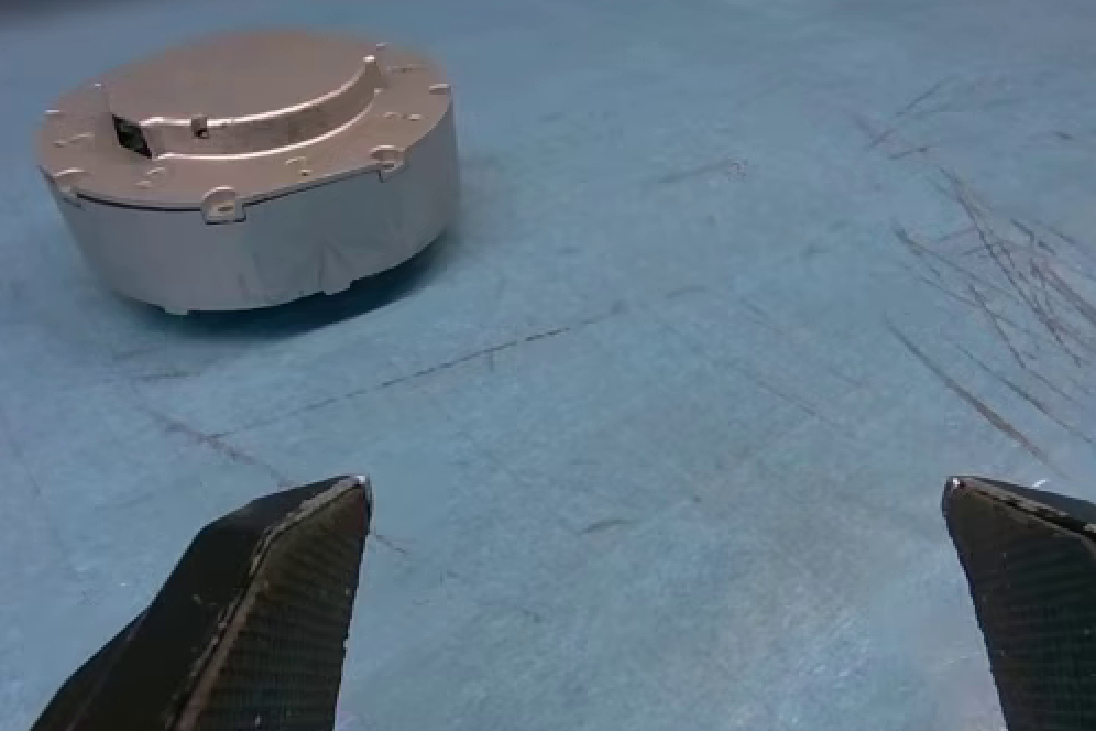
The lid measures 0.09 meters across.
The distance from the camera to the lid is 0.20 meters.
